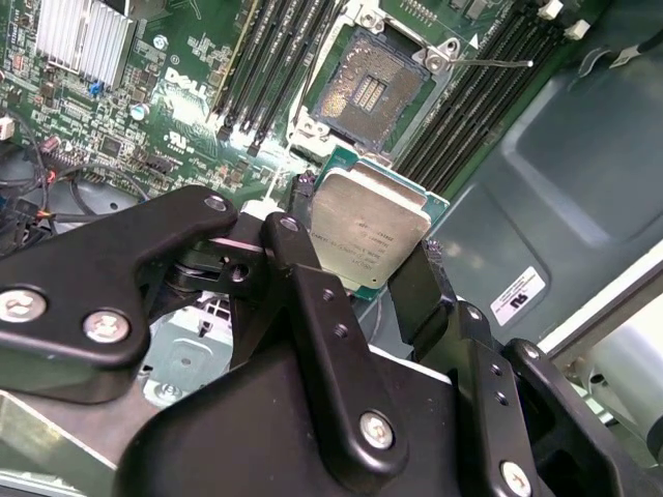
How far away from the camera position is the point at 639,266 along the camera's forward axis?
14.2cm

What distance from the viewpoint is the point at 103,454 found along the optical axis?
5.5 cm

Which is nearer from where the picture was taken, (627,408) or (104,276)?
(104,276)

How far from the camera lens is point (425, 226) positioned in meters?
0.147

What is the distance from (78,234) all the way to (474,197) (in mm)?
246

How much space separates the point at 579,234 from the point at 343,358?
0.159 m

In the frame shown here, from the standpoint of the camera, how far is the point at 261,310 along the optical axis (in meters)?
0.101

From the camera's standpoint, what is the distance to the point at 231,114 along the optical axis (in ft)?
0.845

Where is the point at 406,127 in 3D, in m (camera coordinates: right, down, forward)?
(0.049, -0.075, 0.263)

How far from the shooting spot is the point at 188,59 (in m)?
0.242

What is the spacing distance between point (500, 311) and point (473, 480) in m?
0.154

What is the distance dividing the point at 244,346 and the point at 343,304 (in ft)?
0.105

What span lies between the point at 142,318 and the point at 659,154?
19.9 cm

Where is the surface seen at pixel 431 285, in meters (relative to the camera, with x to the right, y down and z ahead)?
(0.033, 0.013, 0.134)

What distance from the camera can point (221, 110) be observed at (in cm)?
25.7

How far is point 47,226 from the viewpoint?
0.285 metres

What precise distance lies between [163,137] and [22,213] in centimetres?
10.1

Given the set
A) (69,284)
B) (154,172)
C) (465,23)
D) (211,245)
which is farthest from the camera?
(154,172)

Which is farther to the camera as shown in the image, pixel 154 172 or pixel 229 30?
pixel 154 172

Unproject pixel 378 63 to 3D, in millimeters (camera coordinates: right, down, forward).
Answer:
(29, -107, 241)

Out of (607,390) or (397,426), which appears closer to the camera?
(397,426)

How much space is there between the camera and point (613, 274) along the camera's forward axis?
157mm

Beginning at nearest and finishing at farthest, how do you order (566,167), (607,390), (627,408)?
(566,167) → (627,408) → (607,390)
